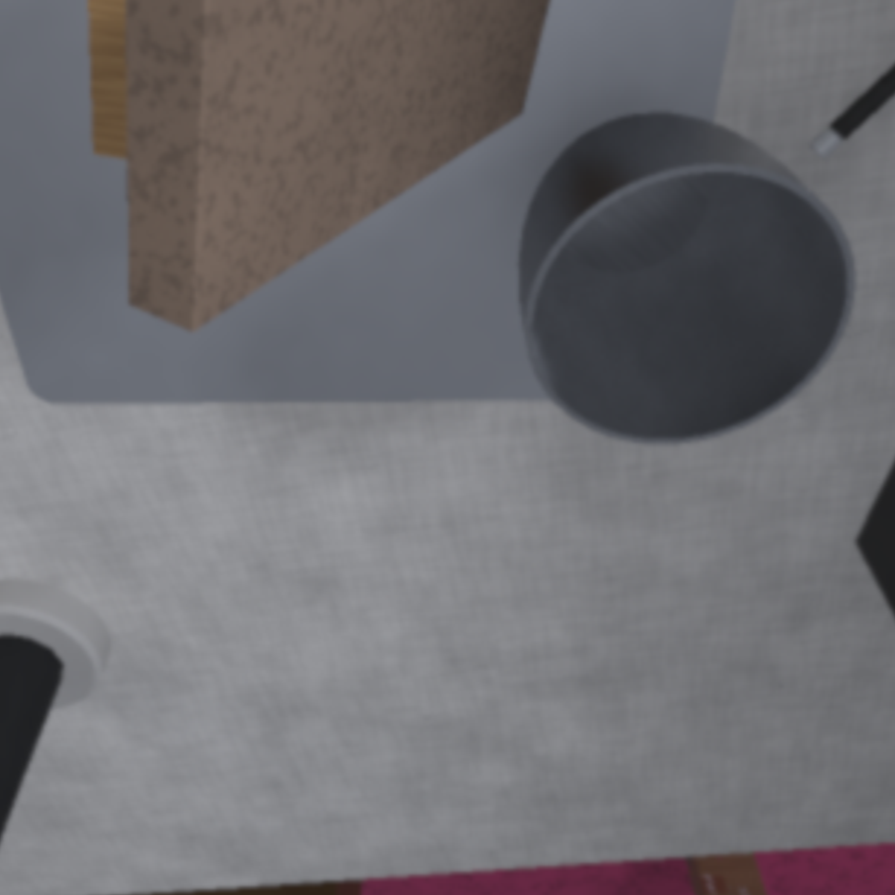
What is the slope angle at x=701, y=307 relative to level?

Approx. 76 deg

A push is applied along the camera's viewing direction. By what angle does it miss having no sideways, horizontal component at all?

Approx. 39 deg

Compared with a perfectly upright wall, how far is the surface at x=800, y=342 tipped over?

Approx. 1 deg

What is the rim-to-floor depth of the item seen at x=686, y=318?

Approx. 9cm

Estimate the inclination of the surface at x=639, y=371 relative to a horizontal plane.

Approx. 84 deg

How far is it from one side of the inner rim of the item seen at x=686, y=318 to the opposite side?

Approx. 9cm

